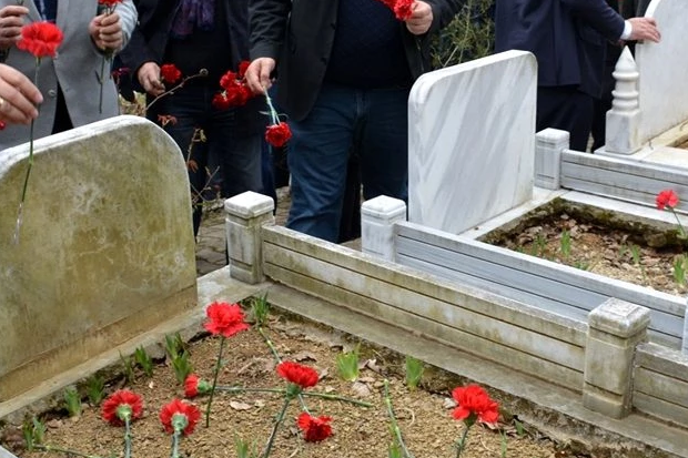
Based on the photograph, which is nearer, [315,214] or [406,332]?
[406,332]

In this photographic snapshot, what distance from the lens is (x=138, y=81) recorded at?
4.63 meters

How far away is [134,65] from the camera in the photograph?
15.2 feet

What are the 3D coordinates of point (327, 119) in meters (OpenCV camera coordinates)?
(-0.07, -0.46, 4.17)

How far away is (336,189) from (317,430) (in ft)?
5.62

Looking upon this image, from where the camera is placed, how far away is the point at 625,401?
2769mm

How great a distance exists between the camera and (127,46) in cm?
463

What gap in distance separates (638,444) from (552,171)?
231 cm

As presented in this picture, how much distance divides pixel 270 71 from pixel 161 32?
3.60 feet

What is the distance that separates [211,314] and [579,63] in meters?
2.88

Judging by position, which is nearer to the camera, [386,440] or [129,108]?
[386,440]

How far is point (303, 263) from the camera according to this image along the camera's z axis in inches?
143

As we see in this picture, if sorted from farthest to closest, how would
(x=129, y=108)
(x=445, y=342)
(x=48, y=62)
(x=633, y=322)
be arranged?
1. (x=129, y=108)
2. (x=48, y=62)
3. (x=445, y=342)
4. (x=633, y=322)

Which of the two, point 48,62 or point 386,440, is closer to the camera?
point 386,440

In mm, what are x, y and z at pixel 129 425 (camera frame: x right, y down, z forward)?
(-614, 563, 2936)

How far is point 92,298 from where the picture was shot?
10.7 feet

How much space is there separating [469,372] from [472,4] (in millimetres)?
3361

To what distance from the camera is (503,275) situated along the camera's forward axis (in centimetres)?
359

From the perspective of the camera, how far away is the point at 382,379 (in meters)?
3.17

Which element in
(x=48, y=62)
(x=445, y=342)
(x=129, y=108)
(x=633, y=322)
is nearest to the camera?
(x=633, y=322)

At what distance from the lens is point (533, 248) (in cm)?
431

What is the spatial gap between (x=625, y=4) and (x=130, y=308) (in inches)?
190

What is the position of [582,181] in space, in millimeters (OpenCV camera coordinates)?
(1162, -232, 4747)
